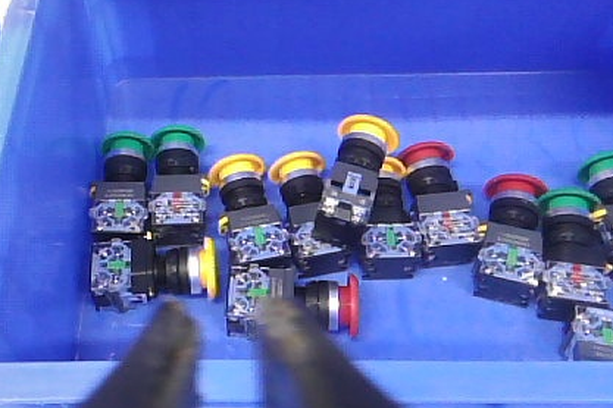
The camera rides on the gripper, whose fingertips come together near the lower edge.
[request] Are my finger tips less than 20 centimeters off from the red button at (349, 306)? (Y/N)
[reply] N
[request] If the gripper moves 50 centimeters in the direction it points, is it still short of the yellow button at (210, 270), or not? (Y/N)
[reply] N
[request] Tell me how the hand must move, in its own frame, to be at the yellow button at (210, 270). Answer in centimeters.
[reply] left 0.4 / down 12.3 / forward 28.1
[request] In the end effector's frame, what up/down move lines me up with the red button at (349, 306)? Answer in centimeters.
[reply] down 13.5
